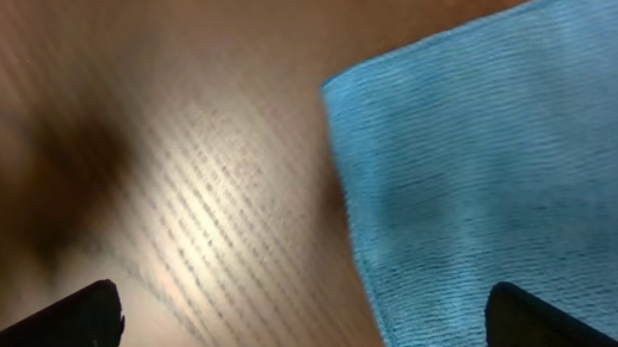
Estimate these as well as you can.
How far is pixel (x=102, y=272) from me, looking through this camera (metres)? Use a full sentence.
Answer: Looking through the camera, pixel (x=102, y=272) is about 0.183 m away.
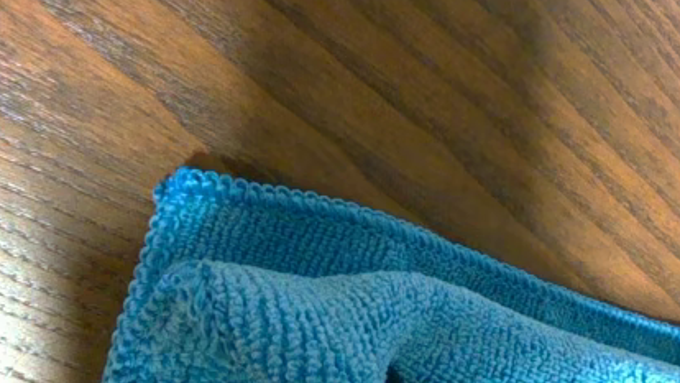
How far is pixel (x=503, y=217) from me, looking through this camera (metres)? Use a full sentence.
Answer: Looking through the camera, pixel (x=503, y=217) is about 0.130 m away.
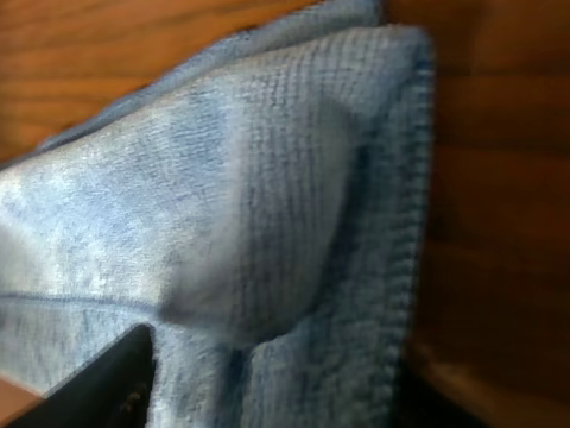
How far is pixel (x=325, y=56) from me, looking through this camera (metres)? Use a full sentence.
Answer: Looking through the camera, pixel (x=325, y=56) is about 0.074 m away.
